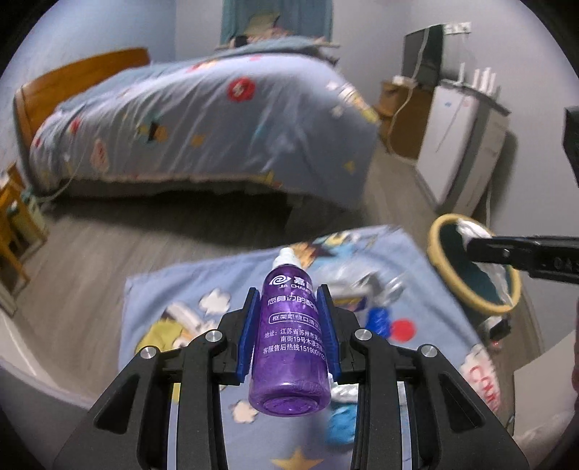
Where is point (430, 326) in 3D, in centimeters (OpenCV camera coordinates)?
(21.1, 13.1, 26.5)

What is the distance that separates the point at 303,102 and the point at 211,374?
54.7 centimetres

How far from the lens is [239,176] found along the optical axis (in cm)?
58.4

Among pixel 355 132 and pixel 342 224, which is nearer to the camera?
pixel 355 132

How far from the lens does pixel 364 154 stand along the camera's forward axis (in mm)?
492

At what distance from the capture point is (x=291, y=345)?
0.078 m

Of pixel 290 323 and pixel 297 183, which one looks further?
pixel 297 183

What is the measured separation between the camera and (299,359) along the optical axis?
0.240ft

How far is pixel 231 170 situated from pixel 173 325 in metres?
0.433

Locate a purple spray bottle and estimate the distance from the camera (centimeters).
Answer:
(291, 340), 8.0 centimeters

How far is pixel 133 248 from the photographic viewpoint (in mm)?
660

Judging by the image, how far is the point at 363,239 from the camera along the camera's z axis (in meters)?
0.384

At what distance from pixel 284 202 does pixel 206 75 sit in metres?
0.546

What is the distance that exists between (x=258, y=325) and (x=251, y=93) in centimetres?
55.3

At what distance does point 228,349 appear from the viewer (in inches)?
2.81

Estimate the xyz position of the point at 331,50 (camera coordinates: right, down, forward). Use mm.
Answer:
(528, -2384, 2036)

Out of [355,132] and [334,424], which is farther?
[355,132]

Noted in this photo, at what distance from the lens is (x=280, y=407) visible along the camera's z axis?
0.224 feet
